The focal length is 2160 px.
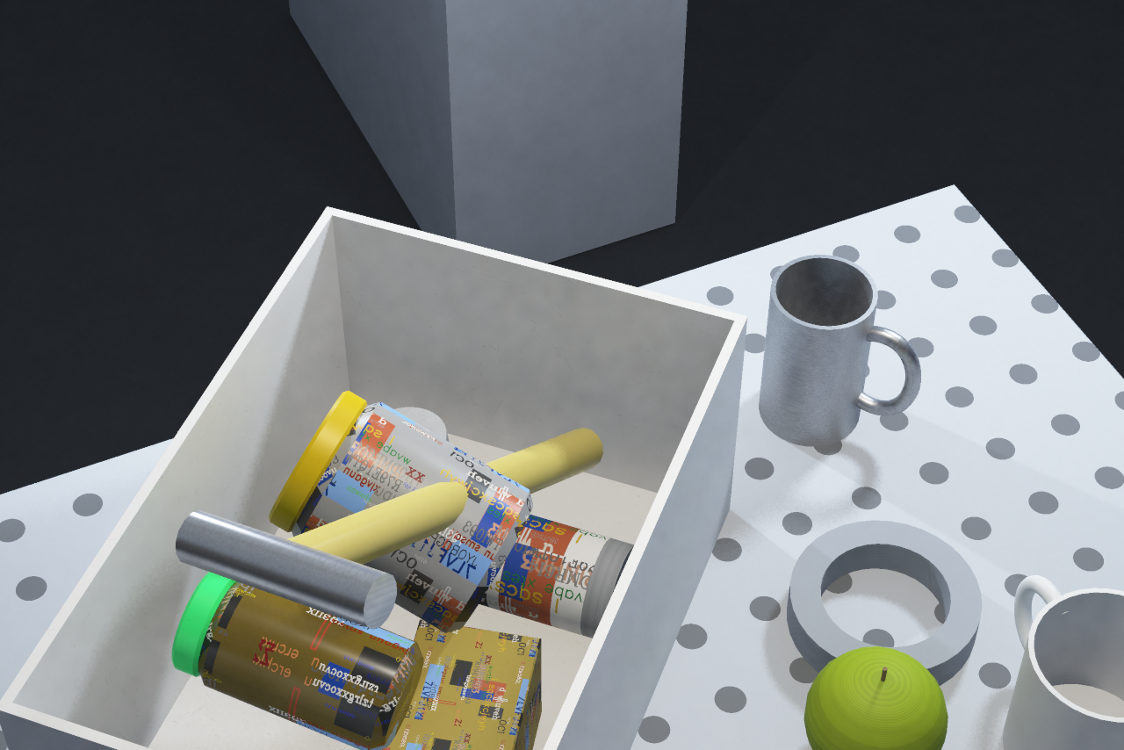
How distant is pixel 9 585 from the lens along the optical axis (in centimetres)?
130.0

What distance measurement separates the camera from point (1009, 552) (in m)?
1.319

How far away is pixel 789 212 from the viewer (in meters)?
2.793

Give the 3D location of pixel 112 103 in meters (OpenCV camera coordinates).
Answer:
(-0.611, -0.369, 2.940)

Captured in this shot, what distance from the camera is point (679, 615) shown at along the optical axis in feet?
4.143

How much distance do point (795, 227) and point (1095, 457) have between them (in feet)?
4.670

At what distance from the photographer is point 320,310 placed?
4.255 feet

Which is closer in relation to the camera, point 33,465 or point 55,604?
point 55,604

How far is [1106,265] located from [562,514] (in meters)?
1.569

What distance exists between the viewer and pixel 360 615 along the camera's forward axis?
0.987 meters

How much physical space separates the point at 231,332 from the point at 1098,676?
62.60 inches

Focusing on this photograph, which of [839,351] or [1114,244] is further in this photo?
[1114,244]

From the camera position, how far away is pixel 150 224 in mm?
2775

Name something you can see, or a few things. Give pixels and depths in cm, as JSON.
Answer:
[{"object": "hammer", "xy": [363, 537], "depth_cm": 105.7}]

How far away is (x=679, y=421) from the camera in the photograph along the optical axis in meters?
1.293

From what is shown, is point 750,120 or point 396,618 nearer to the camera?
point 396,618

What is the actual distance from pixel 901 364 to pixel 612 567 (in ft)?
0.981

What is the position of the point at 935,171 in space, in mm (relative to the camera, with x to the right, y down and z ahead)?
(492, -268, 2849)
